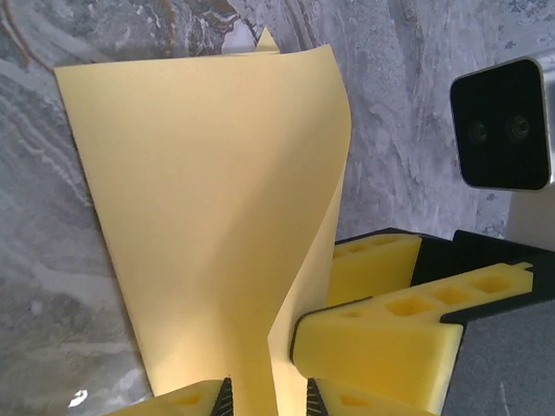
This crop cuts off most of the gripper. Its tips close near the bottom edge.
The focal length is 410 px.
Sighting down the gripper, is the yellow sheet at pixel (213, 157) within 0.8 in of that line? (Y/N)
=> N
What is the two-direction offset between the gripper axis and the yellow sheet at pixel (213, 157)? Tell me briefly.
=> Go 0.6 in to the left and 1.8 in up.
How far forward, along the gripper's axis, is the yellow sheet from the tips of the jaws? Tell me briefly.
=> Estimated 1.6 in.
